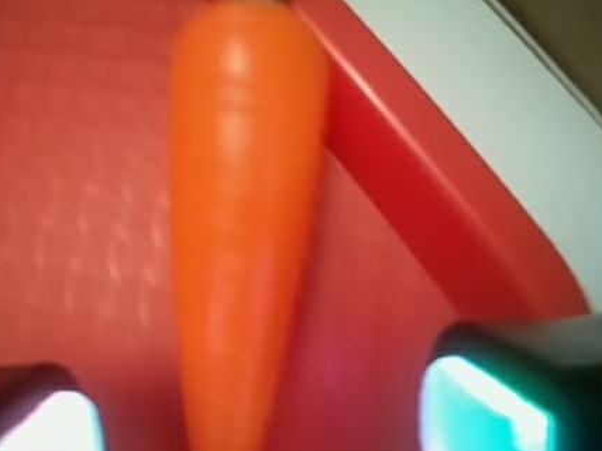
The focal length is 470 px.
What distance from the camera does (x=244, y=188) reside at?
0.263 ft

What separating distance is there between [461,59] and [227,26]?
61mm

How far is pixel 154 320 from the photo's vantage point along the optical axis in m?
0.09

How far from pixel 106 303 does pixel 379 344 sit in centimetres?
5.8

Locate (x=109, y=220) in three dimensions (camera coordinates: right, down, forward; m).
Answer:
(-0.041, -0.001, 0.097)

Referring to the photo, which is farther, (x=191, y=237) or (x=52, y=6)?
(x=52, y=6)

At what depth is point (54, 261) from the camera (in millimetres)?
94

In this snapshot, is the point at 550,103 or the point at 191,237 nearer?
the point at 191,237

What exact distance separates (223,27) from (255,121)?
1.8 cm

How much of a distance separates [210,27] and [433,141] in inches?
1.82

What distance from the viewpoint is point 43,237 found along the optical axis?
95 mm

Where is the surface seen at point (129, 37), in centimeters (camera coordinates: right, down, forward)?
(-4.0, -4.4, 10.5)

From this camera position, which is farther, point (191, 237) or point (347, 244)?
point (347, 244)

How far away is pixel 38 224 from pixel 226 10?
2.34 inches

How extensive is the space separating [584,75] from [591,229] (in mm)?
37

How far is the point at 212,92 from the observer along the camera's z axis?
0.266 feet

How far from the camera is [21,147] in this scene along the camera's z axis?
0.10 meters

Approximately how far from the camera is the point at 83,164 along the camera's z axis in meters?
0.10

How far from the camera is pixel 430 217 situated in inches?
3.71

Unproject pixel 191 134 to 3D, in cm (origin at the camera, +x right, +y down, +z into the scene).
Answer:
(-1.9, -1.6, 8.0)

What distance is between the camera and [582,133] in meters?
0.11
